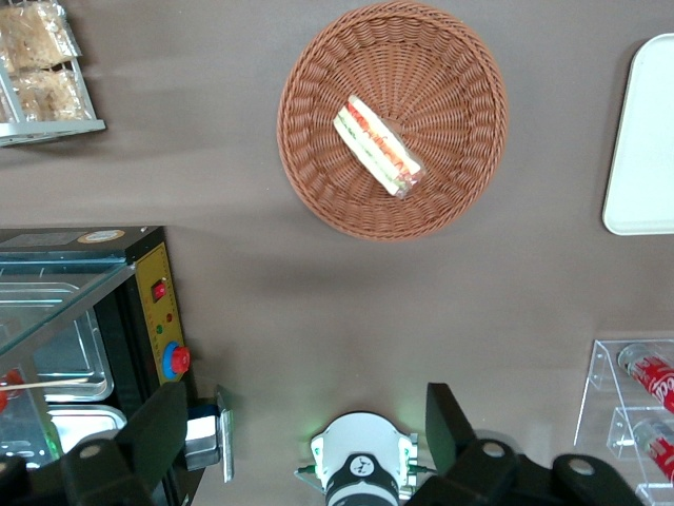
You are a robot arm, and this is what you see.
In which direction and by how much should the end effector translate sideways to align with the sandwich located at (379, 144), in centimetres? right 6.2
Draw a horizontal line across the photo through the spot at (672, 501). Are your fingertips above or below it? above
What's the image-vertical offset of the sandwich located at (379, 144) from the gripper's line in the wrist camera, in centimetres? up 13.2
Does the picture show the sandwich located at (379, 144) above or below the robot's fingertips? above
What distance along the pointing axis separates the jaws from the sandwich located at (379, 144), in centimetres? 35.6
